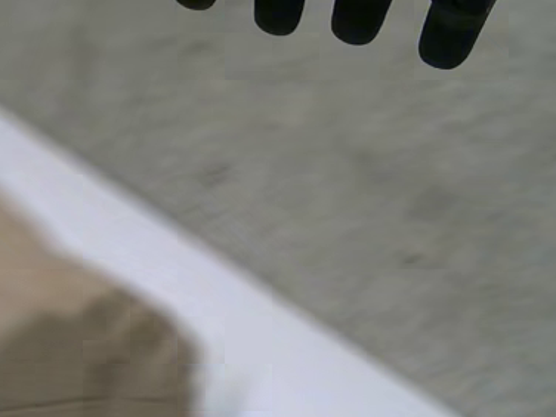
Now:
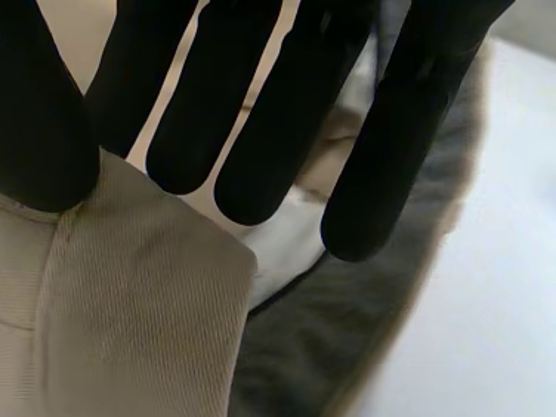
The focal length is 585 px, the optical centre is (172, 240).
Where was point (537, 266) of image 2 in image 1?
out of view
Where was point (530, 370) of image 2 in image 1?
out of view
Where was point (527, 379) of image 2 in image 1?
out of view
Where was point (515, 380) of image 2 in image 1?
out of view
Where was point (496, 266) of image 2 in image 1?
out of view
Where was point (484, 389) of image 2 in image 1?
out of view
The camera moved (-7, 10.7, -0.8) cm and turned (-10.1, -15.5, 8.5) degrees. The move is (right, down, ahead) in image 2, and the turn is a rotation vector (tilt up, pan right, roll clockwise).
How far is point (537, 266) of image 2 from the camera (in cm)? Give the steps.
Match in image 1: out of view, so can't triangulate
Estimated depth ≈ 24.3 cm
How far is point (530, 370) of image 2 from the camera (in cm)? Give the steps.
Match in image 1: out of view, so can't triangulate
Estimated depth ≈ 20.0 cm
